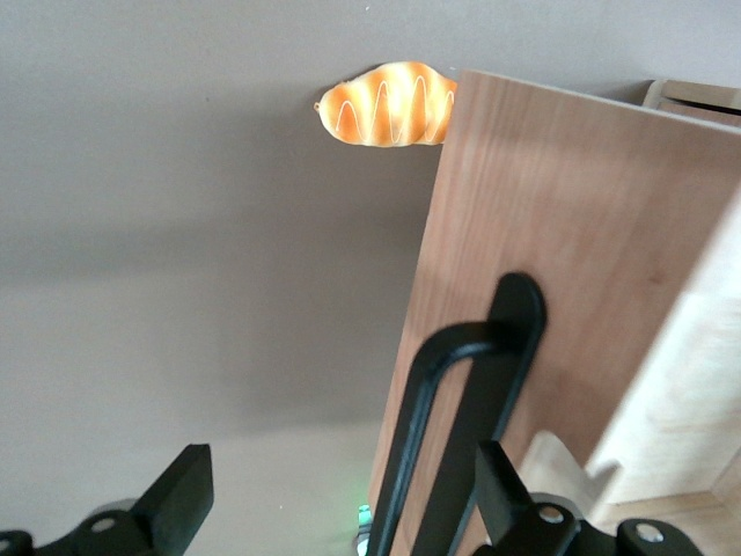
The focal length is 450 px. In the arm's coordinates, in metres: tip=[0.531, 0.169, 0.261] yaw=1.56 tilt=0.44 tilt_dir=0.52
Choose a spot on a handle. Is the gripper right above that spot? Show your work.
Handle: pixel (463, 441)
Where the gripper would land: (285, 192)
Gap right in the picture: about 0.055 m
Gap up in the picture: about -0.032 m
Picture right, in the arm's axes = (cos(yaw), sin(yaw)) = (cos(1.56), sin(1.56)) = (0.011, 1.000)
Picture up, in the arm's axes = (-sin(yaw), cos(yaw)) = (-1.000, 0.011)
Move = gap right * picture right + gap up * picture up = 0.055 * (0.011, 1.000) + (-0.032) * (-1.000, 0.011) = (0.033, 0.055) m
New position = tip + move = (0.531, 0.169) + (0.033, 0.055) = (0.564, 0.224) m
Length of the move = sqrt(0.033^2 + 0.055^2) = 0.064 m
Lined up (within 0.02 m)? 0.064 >= 0.02, so no
